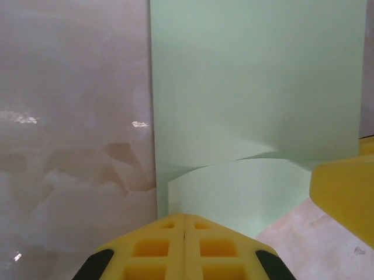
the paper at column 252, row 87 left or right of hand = right
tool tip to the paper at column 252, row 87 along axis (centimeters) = 4
